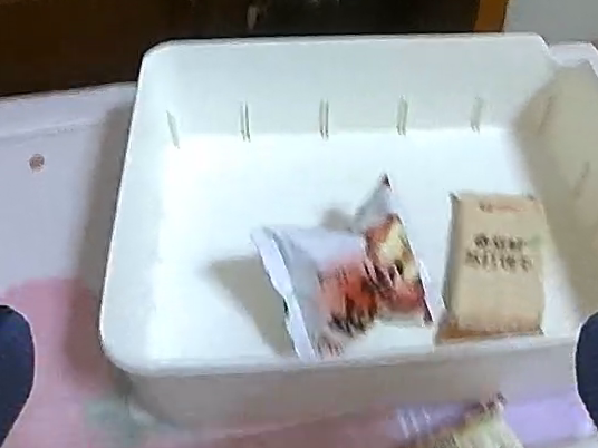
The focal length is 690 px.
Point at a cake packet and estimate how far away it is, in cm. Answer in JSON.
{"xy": [341, 281], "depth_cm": 36.7}
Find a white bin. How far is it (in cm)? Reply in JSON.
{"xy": [273, 129], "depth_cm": 51.9}
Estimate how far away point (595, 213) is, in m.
0.437
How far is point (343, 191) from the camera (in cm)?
48.8
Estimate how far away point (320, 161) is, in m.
0.508
